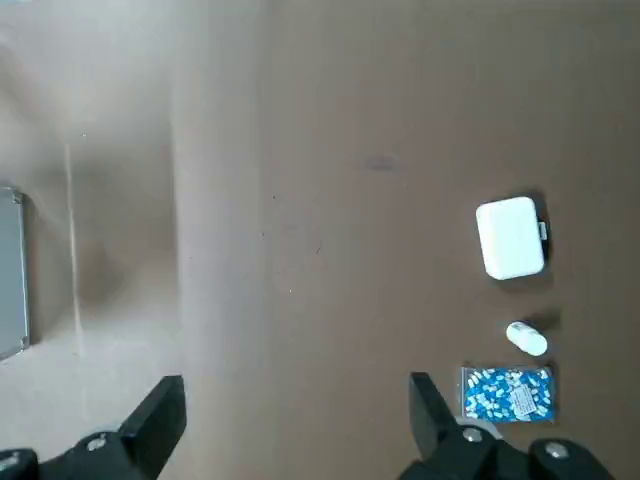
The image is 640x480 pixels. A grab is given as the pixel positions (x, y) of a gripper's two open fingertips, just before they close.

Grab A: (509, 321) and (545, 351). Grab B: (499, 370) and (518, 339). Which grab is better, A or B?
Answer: A

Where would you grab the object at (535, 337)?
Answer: [[515, 353], [536, 322]]

